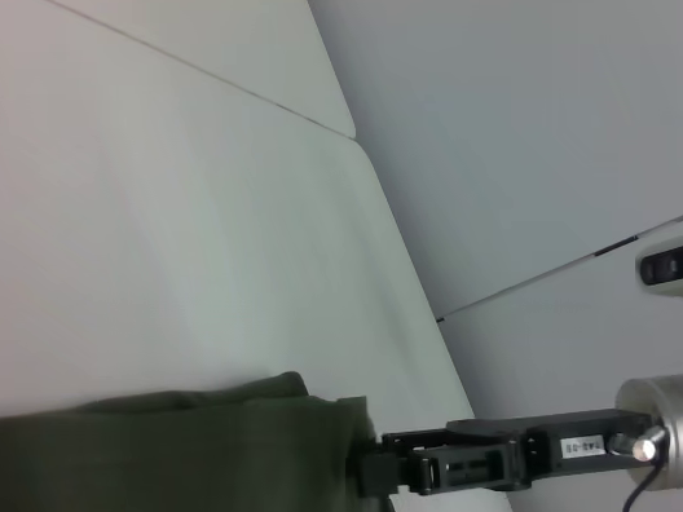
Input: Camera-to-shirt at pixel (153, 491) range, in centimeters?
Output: 31.2 cm.
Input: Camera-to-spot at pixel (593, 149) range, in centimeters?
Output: 75.7 cm.
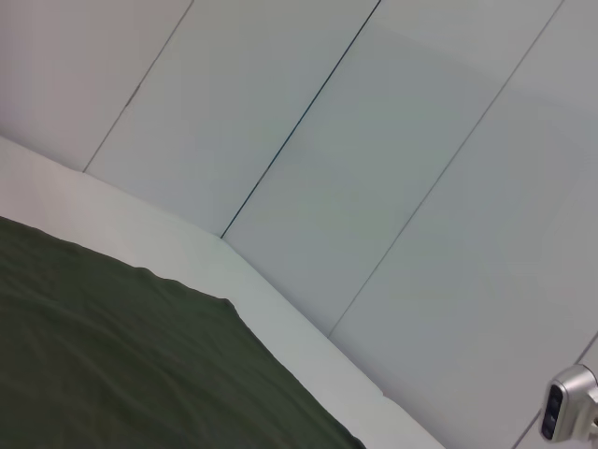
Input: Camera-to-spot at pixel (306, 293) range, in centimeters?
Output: 118.7 cm.
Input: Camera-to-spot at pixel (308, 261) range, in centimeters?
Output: 120.6 cm.
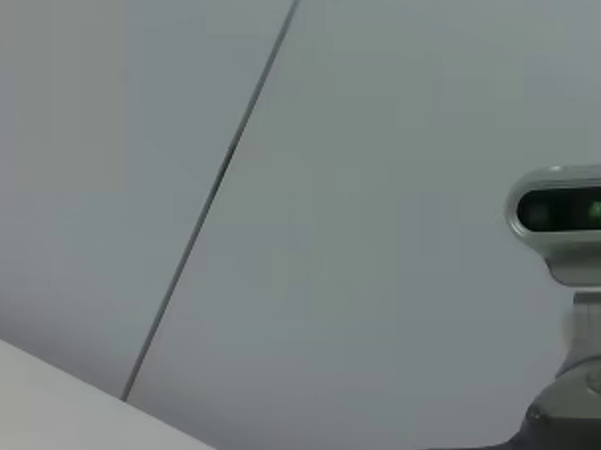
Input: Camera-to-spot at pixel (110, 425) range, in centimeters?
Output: 77.8 cm.
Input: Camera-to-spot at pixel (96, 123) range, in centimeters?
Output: 90.7 cm.
